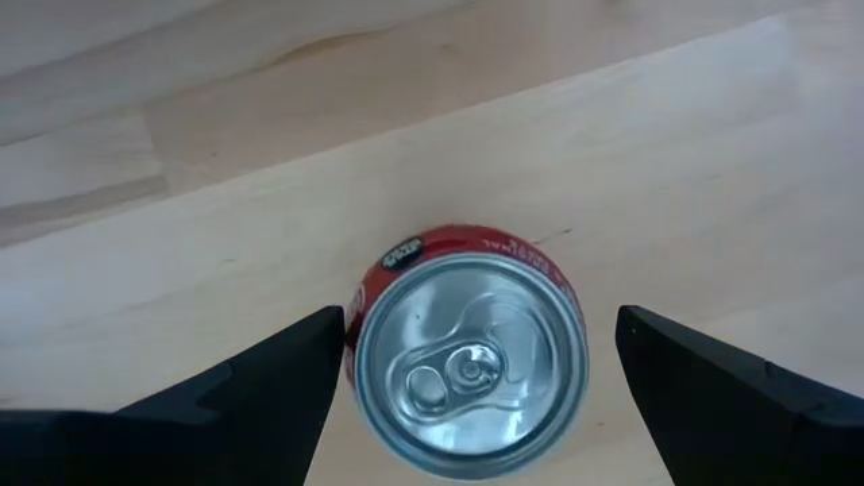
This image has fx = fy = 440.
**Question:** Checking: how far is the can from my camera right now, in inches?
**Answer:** It's about 4.1 in away.

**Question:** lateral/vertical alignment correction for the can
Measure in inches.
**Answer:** I'd say 0.1 in to the left and 0.1 in down.

